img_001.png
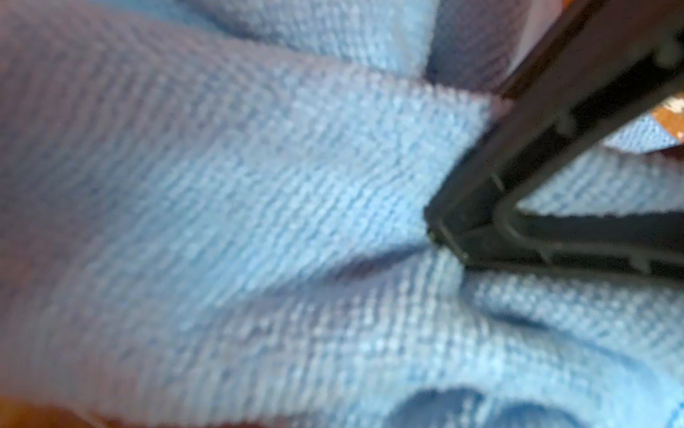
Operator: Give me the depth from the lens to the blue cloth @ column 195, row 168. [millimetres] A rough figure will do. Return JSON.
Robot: {"answer_mm": 65}
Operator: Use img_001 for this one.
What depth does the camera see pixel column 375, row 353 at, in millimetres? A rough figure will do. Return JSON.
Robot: {"answer_mm": 64}
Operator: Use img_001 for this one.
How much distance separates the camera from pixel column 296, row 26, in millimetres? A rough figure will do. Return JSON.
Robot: {"answer_mm": 66}
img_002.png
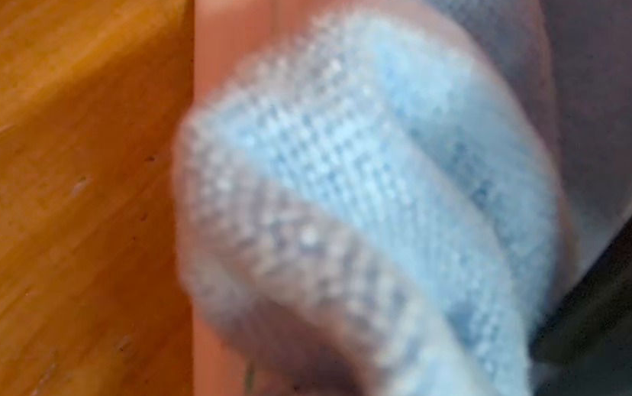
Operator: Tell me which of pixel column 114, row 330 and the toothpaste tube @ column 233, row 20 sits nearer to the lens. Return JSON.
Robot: {"answer": "pixel column 114, row 330"}
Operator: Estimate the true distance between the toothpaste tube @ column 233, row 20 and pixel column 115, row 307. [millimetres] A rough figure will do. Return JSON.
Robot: {"answer_mm": 77}
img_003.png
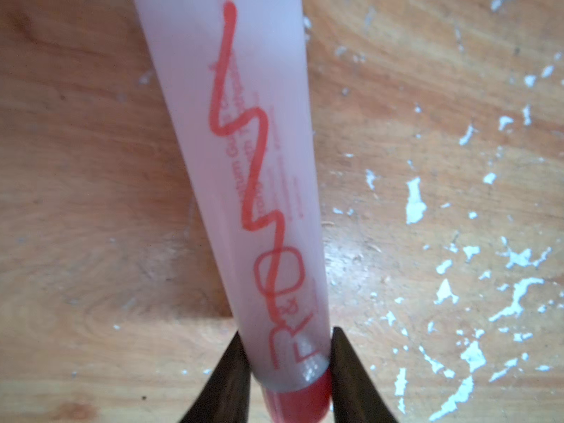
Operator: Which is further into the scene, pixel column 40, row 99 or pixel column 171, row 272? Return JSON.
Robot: {"answer": "pixel column 171, row 272"}
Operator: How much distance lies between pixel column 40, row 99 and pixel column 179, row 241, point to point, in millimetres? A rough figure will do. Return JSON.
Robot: {"answer_mm": 57}
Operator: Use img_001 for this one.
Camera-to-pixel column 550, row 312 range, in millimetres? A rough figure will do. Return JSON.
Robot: {"answer_mm": 67}
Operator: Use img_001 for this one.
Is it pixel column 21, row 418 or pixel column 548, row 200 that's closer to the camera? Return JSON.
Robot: {"answer": "pixel column 548, row 200"}
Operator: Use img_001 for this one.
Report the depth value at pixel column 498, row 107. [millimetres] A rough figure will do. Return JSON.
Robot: {"answer_mm": 60}
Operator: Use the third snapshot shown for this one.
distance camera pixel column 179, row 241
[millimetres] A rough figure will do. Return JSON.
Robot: {"answer_mm": 91}
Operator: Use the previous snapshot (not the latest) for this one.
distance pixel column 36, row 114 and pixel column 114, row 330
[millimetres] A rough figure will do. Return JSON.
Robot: {"answer_mm": 50}
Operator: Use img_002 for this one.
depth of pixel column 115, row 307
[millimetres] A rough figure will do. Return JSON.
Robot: {"answer_mm": 103}
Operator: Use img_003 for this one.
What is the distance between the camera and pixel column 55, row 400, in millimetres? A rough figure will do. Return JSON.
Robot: {"answer_mm": 105}
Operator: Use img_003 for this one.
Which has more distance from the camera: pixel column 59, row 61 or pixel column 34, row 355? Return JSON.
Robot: {"answer": "pixel column 34, row 355"}
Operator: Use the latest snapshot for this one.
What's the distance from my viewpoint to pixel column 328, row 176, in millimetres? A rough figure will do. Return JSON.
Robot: {"answer_mm": 92}
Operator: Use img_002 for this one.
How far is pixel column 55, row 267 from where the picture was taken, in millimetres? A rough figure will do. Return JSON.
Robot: {"answer_mm": 103}
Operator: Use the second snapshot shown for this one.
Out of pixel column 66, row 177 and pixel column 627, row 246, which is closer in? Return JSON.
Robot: {"answer": "pixel column 627, row 246"}
